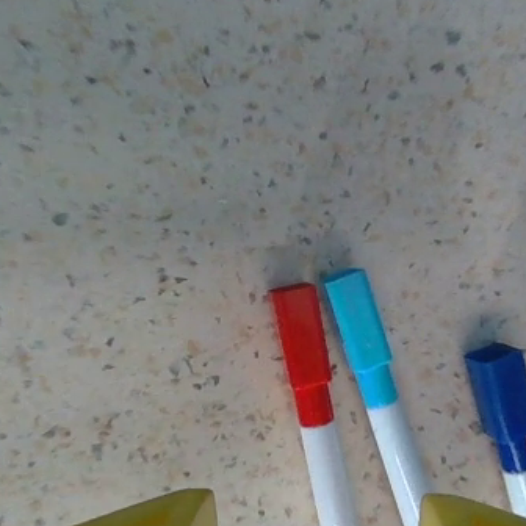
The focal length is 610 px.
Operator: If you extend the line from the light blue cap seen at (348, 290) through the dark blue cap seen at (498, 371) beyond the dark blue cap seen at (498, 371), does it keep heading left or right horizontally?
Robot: right
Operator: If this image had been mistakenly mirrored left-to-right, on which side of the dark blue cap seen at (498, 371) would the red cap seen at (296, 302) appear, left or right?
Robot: right
